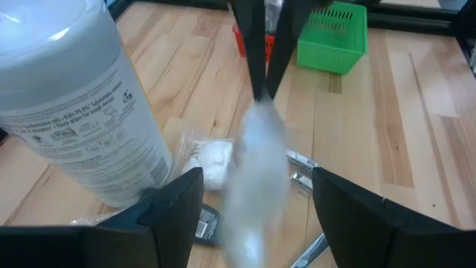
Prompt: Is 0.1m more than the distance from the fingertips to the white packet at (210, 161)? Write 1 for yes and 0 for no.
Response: 0

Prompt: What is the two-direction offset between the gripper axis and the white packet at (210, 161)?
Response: left by 0.048m and down by 0.079m

